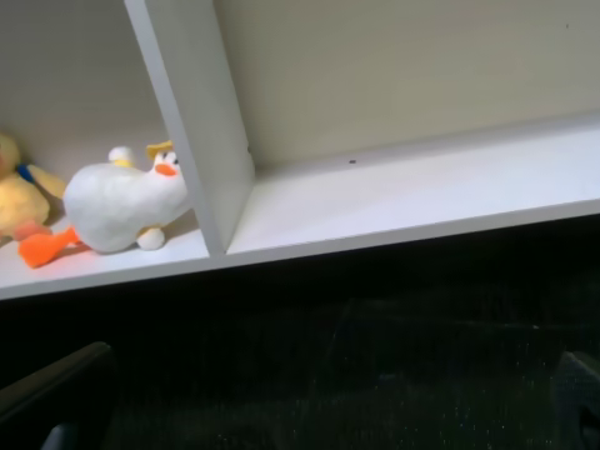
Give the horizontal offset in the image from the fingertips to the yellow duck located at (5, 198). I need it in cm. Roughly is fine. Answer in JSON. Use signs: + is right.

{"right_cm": -32}

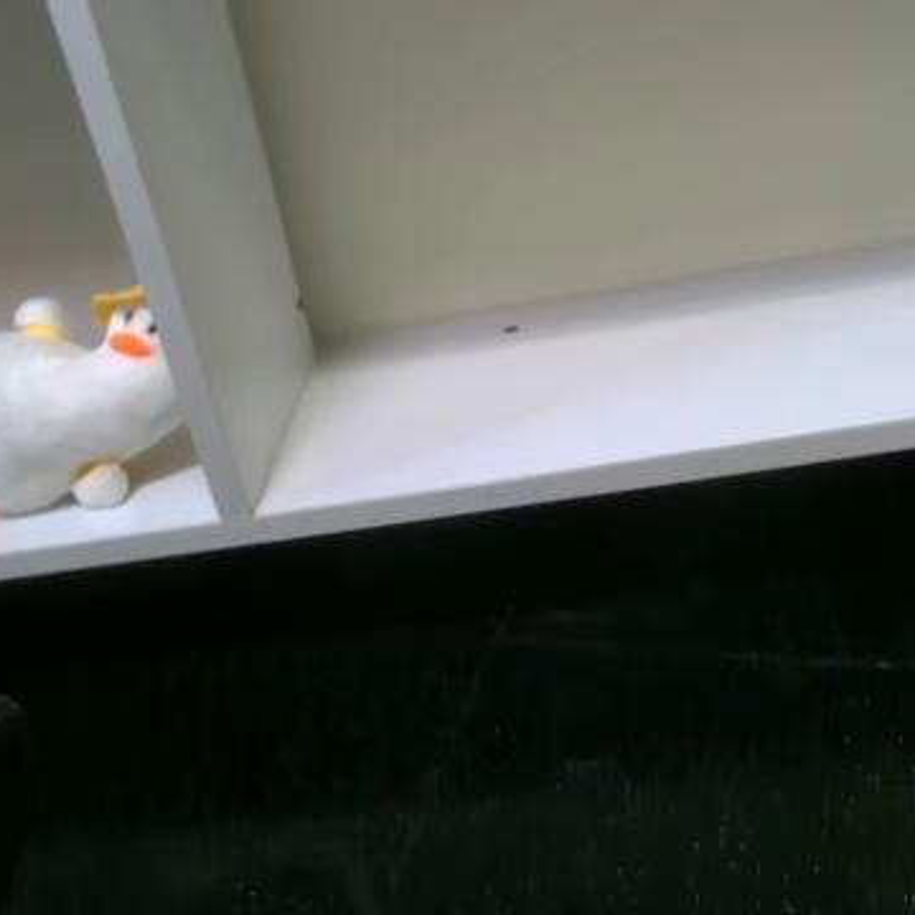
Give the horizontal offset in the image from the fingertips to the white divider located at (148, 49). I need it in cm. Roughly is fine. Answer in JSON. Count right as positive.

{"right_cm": -10}

